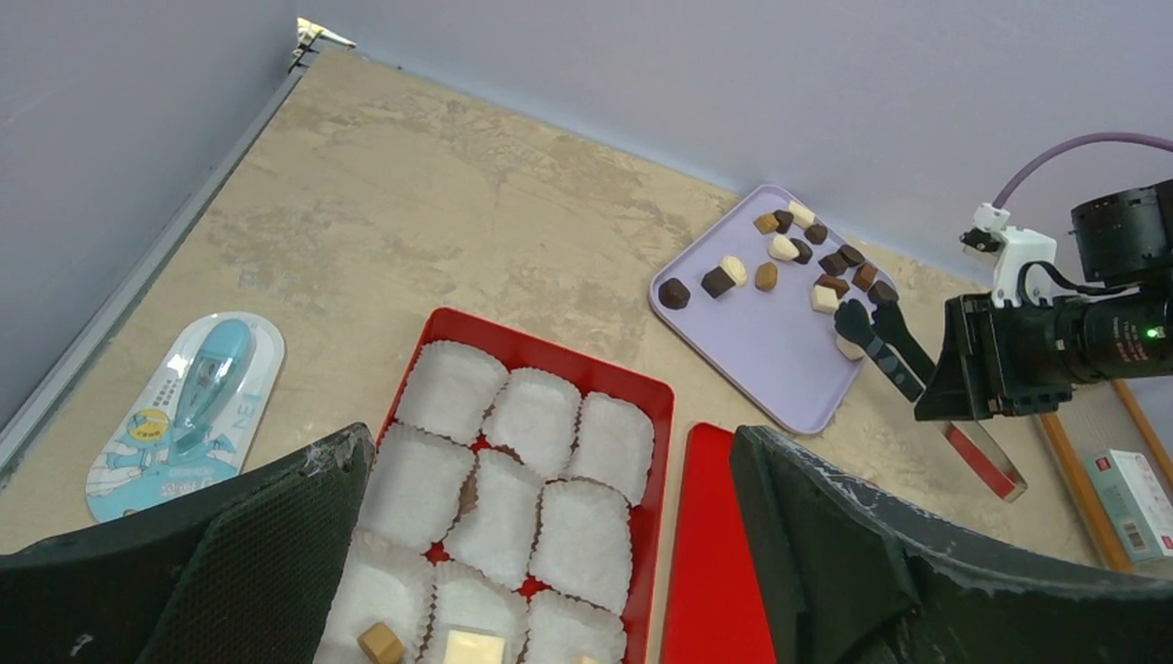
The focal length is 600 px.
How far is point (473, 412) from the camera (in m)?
0.453
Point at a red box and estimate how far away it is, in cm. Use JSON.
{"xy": [519, 349], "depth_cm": 47.4}
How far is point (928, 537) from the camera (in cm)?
8.0
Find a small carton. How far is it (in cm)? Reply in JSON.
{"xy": [1126, 483], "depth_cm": 61.2}
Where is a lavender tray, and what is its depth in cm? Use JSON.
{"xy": [764, 338], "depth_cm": 61.7}
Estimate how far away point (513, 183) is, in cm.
62.1
